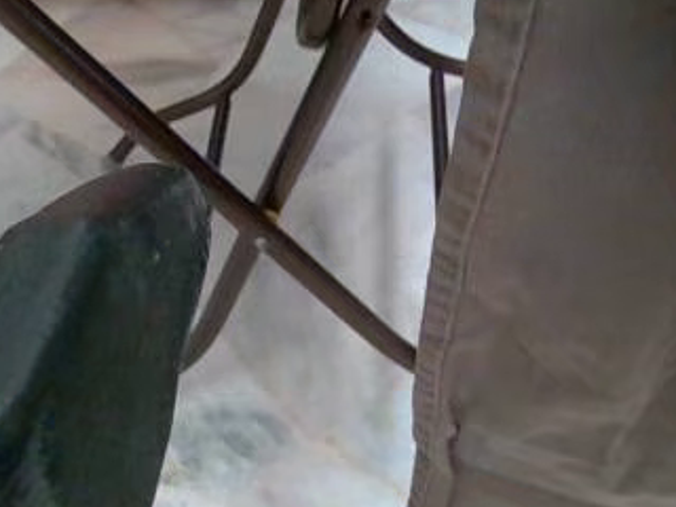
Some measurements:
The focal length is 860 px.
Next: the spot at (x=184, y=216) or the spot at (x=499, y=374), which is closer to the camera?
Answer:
The spot at (x=184, y=216) is closer to the camera.
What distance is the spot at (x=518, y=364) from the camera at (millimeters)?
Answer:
It's roughly 276 mm from the lens.
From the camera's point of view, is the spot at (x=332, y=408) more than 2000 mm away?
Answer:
No.
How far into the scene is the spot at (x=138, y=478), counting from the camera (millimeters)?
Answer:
It's roughly 79 mm from the lens.
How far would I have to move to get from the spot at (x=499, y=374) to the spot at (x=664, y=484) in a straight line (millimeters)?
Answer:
Just about 74 mm.
